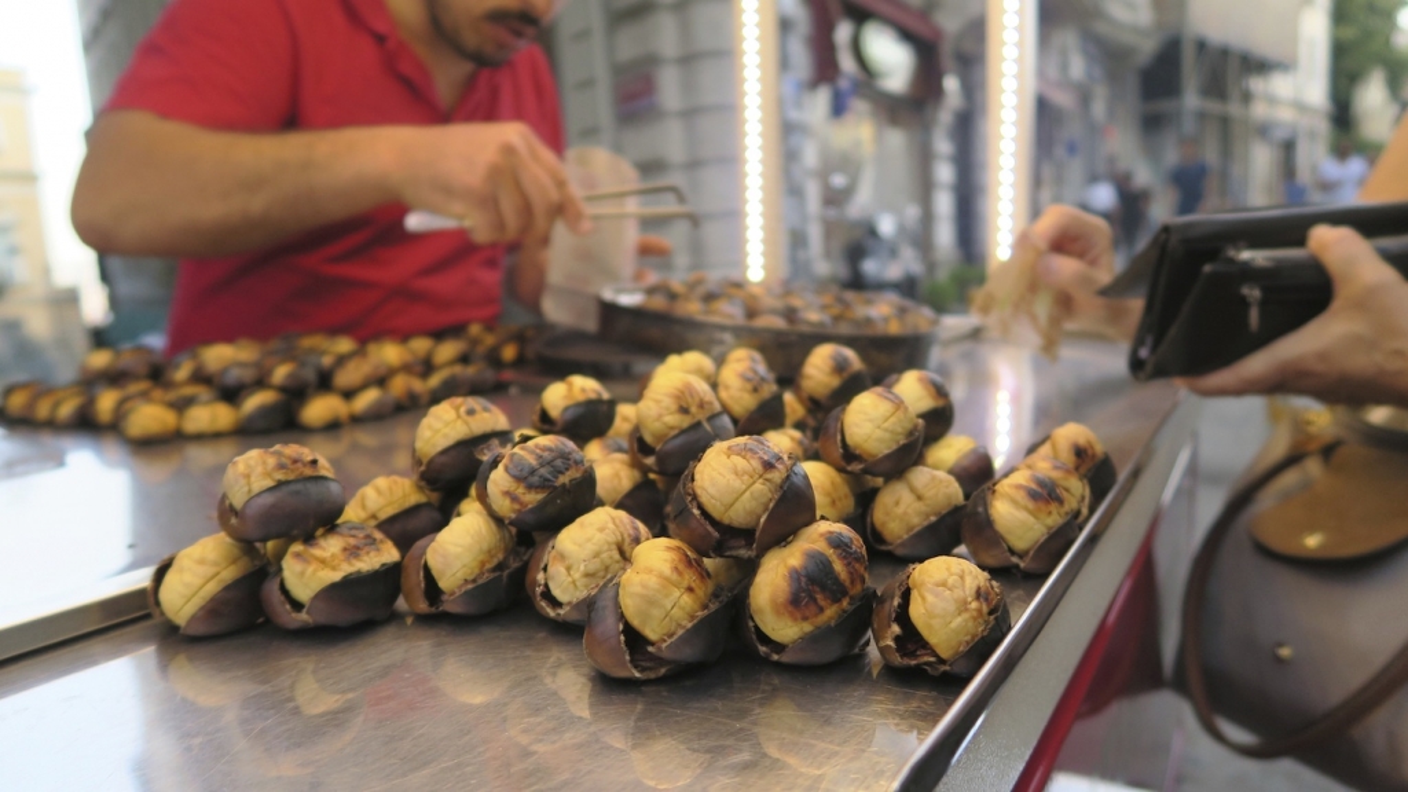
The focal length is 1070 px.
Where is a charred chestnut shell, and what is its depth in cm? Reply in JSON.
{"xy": [734, 539], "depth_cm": 24.4}
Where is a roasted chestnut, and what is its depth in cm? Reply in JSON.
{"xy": [657, 615], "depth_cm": 23.4}
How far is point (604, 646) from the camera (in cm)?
23.5
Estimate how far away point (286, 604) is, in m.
0.260
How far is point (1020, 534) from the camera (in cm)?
27.5
